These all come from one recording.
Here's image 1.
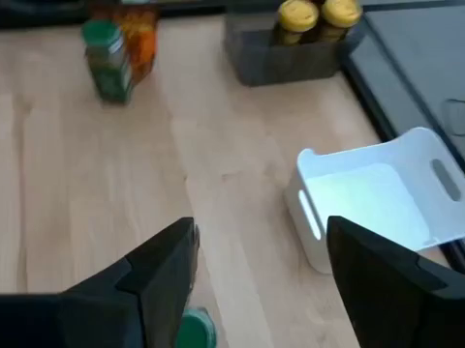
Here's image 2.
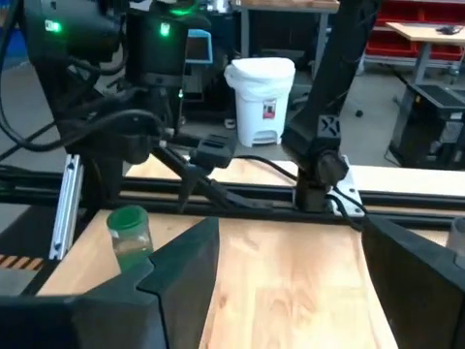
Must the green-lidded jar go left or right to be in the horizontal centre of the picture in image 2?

right

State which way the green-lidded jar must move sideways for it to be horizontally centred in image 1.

right

